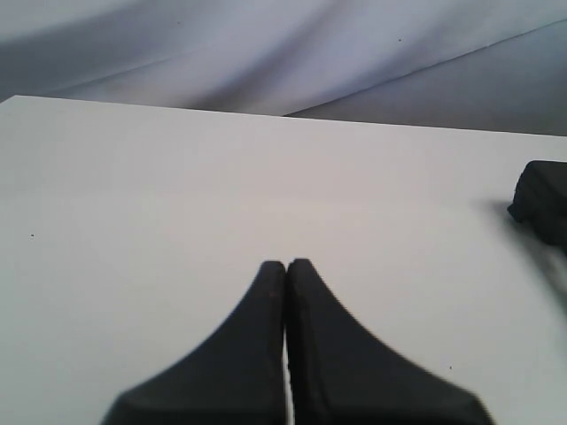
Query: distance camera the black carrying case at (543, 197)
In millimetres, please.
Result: About 429mm.
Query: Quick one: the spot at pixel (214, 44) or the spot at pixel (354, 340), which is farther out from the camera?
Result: The spot at pixel (214, 44).
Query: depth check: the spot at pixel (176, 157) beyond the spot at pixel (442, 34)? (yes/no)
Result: No.
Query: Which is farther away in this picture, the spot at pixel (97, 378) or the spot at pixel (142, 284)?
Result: The spot at pixel (142, 284).
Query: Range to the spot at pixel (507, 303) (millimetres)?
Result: About 373mm.
